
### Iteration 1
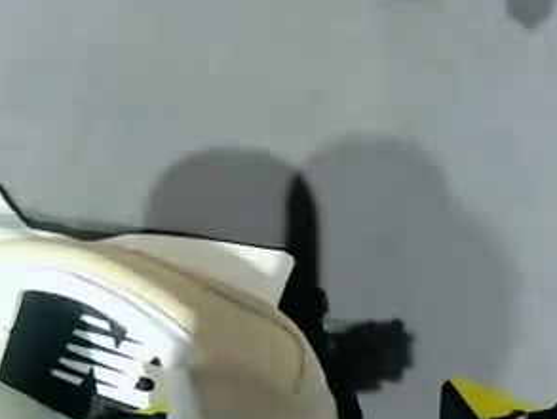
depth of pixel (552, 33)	0.17 m
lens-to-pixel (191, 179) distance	0.17 m
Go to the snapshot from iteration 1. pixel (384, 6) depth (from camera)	0.17 m
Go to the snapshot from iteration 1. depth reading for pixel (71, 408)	0.12 m

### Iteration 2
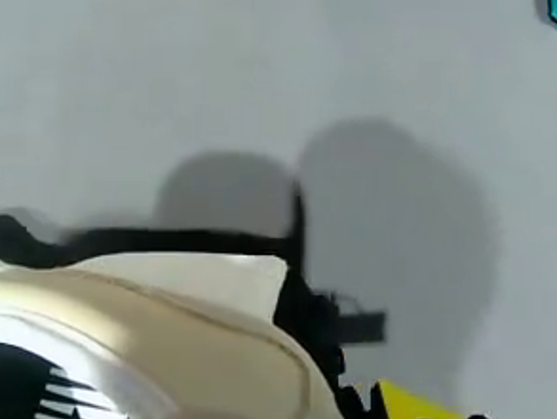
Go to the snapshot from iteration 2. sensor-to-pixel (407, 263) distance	0.19 m
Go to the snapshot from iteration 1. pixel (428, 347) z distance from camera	0.16 m
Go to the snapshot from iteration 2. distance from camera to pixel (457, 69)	0.19 m
